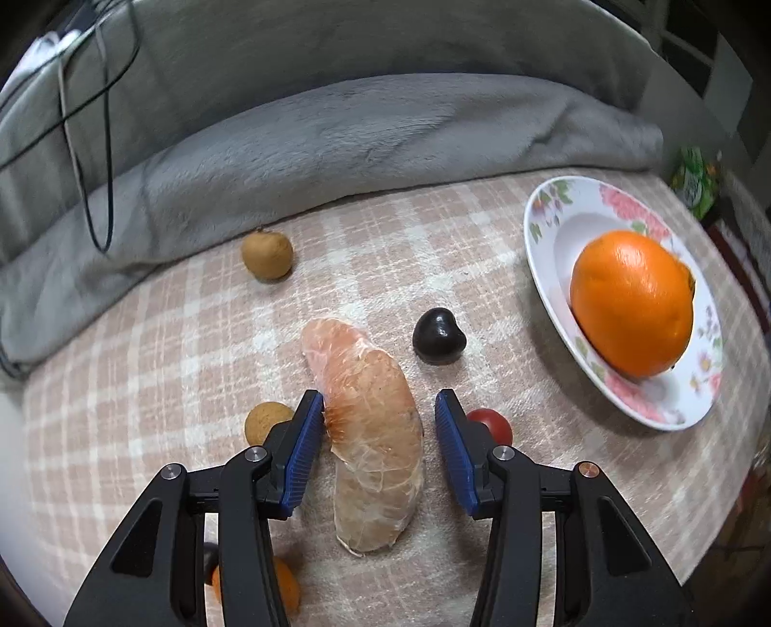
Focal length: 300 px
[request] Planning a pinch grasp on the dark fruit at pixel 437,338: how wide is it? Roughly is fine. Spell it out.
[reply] Two centimetres
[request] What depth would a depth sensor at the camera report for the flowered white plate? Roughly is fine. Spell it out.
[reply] Sixteen centimetres
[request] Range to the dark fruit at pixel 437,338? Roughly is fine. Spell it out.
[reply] Thirteen centimetres
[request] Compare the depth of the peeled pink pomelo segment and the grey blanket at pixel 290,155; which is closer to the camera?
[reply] The peeled pink pomelo segment
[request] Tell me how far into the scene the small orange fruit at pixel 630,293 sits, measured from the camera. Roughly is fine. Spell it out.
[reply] Nine centimetres
